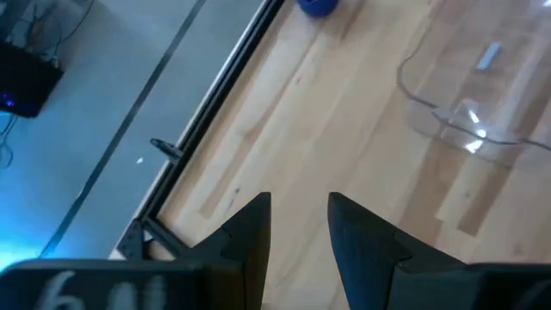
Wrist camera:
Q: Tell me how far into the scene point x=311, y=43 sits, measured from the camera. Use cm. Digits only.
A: 45.4
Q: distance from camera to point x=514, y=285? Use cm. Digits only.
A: 3.6
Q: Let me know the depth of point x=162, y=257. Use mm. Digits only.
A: 439
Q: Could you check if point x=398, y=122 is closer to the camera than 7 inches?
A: No
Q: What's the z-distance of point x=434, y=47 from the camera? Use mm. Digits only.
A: 380
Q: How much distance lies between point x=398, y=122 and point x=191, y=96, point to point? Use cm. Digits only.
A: 153.0
